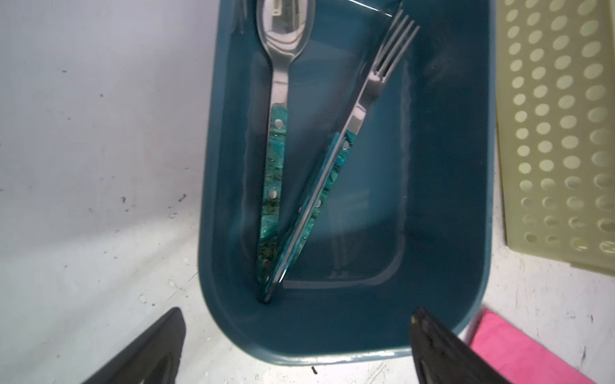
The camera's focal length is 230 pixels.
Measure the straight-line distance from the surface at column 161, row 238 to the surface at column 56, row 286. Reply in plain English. The surface at column 161, row 238 and the surface at column 56, row 286 sit about 0.062 m from each other.
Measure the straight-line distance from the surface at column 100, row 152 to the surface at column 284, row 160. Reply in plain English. The surface at column 100, row 152 and the surface at column 284, row 160 sit about 0.118 m from each other.
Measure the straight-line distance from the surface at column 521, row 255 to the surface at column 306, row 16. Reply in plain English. The surface at column 521, row 255 and the surface at column 306, row 16 sit about 0.293 m from each other.
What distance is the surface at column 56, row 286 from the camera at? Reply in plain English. The camera sees the surface at column 56, row 286 at a depth of 0.133 m.
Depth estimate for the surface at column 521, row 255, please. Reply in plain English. In this image, the depth of the surface at column 521, row 255 is roughly 0.242 m.
